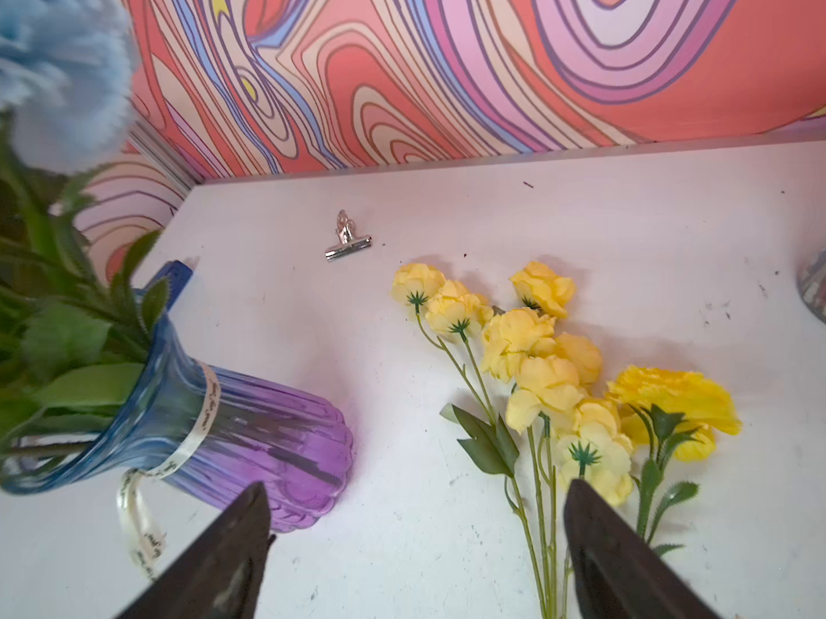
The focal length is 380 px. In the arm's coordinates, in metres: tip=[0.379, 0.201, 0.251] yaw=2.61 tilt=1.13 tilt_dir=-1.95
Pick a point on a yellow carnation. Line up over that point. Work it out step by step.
Yellow carnation: at (672, 404)
Going straight down, the gripper lands at: (527, 561)
Offset right in the picture ≈ 0.112 m
Offset up in the picture ≈ 0.078 m
Picture right, in the arm's axes = (cos(yaw), sin(yaw)) = (cos(2.61), sin(2.61)) = (-0.862, 0.507)
Picture up, in the arm's axes = (-sin(yaw), cos(yaw)) = (-0.507, -0.862)
Move = offset right * picture right + offset up * picture up = 0.112 * (-0.862, 0.507) + 0.078 * (-0.507, -0.862) = (-0.136, -0.010) m
Target = tip + move = (0.379, 0.201) + (-0.136, -0.010) = (0.243, 0.191) m
Length of the move = sqrt((-0.136)^2 + (-0.010)^2) = 0.136 m
Lined up before moving (within 0.02 m)? 0.136 >= 0.02, so no
